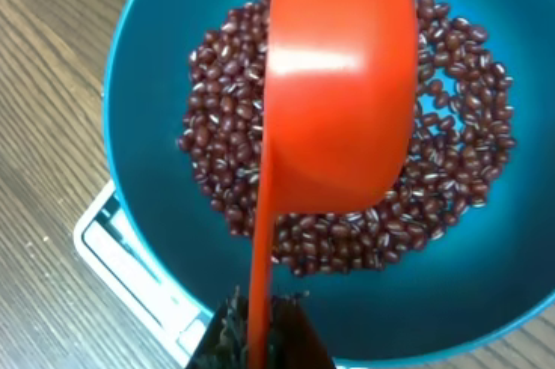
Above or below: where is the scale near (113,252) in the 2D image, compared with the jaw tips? In the 2D image, the scale near (113,252) is above the jaw tips.
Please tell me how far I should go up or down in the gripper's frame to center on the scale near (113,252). It's 8.4 cm down in the gripper's frame.
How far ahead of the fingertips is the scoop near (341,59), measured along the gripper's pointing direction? Approximately 1.9 cm.
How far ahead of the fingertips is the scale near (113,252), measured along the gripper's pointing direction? Approximately 13.2 cm.
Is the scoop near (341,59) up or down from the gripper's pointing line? It's up.
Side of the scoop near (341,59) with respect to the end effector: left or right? I'm going with right.
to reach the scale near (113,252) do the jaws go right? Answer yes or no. No.
